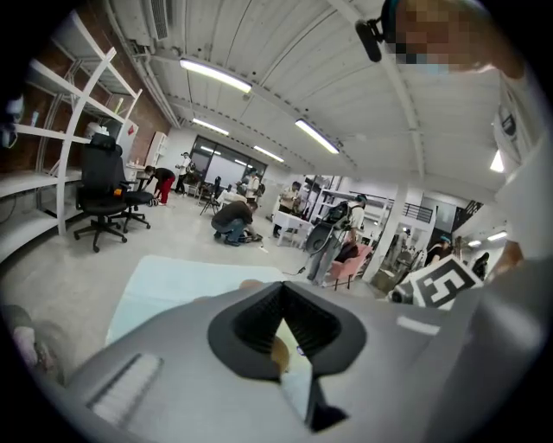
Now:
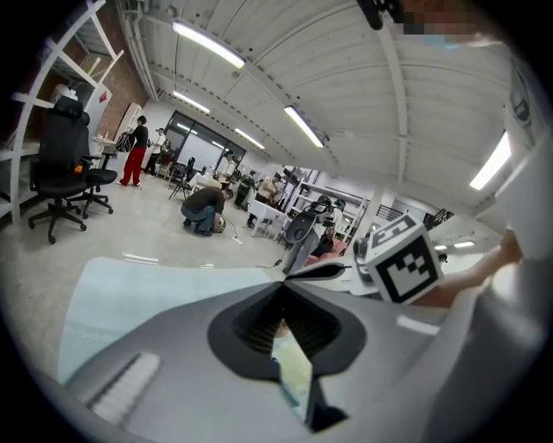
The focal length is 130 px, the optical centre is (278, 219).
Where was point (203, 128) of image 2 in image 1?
[225, 148]
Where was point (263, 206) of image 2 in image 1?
[286, 216]
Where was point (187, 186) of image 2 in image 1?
[215, 203]
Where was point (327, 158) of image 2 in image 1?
[345, 163]
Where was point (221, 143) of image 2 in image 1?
[243, 160]
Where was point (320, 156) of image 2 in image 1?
[338, 161]
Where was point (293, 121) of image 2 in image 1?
[305, 133]
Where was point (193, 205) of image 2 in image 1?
[222, 219]
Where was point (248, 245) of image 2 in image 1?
[274, 253]
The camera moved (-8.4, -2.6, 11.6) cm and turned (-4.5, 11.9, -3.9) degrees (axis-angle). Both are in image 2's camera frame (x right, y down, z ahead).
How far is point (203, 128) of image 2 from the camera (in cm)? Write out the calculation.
Same point in image 1: (225, 148)
Lens distortion: too large to triangulate
Depth by eye ≈ 367.6 cm
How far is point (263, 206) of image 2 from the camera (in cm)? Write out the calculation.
Same point in image 1: (286, 216)
Lens distortion: small
With the camera's turn undone = (286, 216) rotated by (4.5, -11.9, 3.9) degrees = (259, 205)
Disparity in x = 259 - 263 = -4 px, too small to triangulate
Depth by eye ≈ 286.9 cm
